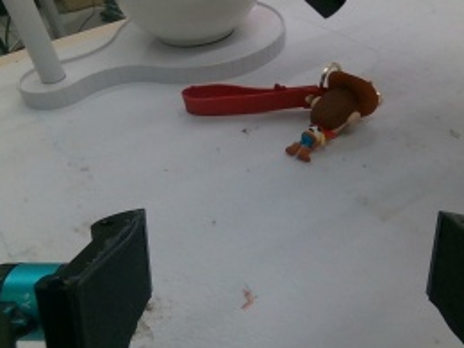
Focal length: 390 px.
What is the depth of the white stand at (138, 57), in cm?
35.0
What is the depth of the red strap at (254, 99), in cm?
28.8
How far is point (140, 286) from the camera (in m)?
0.089
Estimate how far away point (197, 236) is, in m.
0.218
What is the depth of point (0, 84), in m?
0.357
